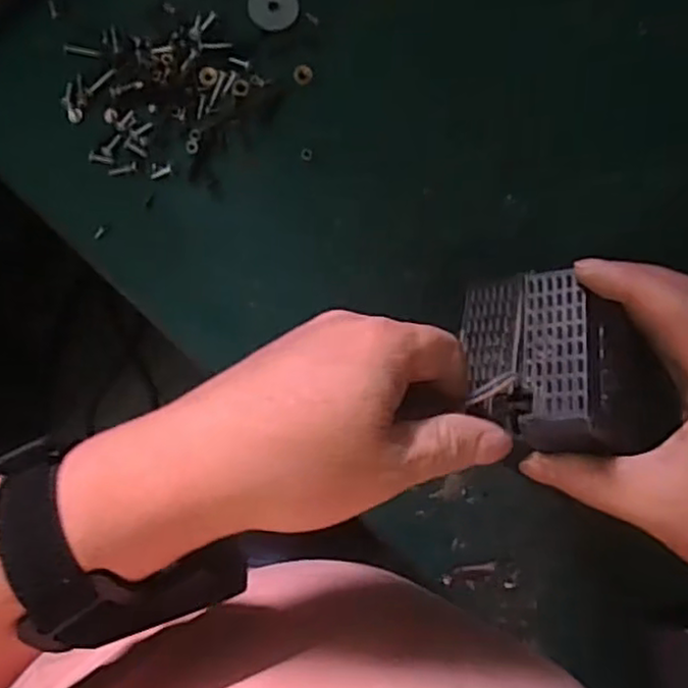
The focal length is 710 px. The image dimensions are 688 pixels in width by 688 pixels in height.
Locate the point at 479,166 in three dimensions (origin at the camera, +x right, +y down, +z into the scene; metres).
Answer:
(0.081, -0.107, 0.424)

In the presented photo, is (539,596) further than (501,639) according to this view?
Yes

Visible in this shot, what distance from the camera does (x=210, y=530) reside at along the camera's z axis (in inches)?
8.84

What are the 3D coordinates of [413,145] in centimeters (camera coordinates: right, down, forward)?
(4.1, -11.8, 41.6)

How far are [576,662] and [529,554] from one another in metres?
0.064

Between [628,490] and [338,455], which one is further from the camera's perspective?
[628,490]

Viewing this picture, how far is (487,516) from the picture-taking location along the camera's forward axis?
1.390ft

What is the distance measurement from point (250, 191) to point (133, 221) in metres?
0.070

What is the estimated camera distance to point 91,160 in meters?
0.399

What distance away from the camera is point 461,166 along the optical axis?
42.2 cm

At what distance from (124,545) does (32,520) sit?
30 mm

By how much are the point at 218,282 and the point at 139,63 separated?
0.445 feet

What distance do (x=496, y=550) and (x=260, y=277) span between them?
0.703 feet

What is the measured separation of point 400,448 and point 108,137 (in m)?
0.274

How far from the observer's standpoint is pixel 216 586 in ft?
0.902

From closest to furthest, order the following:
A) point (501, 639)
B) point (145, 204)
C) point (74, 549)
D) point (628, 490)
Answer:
1. point (74, 549)
2. point (628, 490)
3. point (501, 639)
4. point (145, 204)

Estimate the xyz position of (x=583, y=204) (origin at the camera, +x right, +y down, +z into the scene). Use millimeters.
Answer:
(145, -85, 432)

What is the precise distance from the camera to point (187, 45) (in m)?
0.408

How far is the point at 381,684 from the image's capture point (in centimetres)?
26.4

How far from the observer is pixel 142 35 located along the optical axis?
407 mm

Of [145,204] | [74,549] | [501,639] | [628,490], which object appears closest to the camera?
[74,549]

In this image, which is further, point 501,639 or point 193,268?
point 193,268

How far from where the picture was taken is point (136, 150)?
405mm
